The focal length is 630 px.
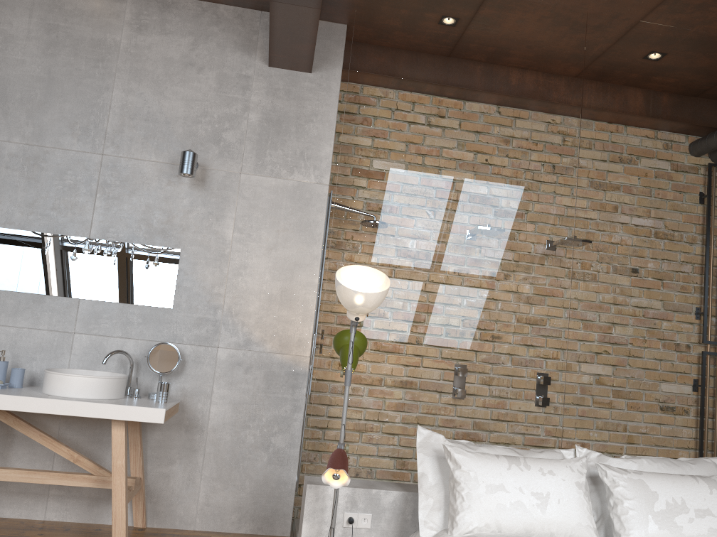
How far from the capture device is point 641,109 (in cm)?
383

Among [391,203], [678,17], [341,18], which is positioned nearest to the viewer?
[391,203]

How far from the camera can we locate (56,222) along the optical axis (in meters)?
3.90

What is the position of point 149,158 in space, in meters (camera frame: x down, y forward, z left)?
(-0.71, 4.02, 1.34)

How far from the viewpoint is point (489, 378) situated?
3.51 m

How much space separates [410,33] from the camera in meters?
3.68

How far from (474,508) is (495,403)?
0.81 metres

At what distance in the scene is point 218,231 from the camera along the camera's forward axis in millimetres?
4029

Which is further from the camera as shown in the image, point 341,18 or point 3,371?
point 341,18

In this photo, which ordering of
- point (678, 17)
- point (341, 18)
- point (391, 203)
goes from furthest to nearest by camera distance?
point (341, 18) > point (678, 17) > point (391, 203)

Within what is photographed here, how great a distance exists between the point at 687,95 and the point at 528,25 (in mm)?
1080

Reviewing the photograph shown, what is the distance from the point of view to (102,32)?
4.07 metres

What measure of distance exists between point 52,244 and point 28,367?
75 centimetres

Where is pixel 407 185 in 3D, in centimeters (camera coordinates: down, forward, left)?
(-47, 358, -28)

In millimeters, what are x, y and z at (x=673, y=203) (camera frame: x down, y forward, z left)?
(-391, 3790, -1893)

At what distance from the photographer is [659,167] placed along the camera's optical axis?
150 inches

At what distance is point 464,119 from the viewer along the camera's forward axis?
367cm

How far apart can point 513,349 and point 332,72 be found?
218 cm

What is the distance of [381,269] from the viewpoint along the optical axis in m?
3.50

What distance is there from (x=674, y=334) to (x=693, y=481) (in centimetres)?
93

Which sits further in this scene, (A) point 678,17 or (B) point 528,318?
(A) point 678,17

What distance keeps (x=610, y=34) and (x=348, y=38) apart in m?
1.74
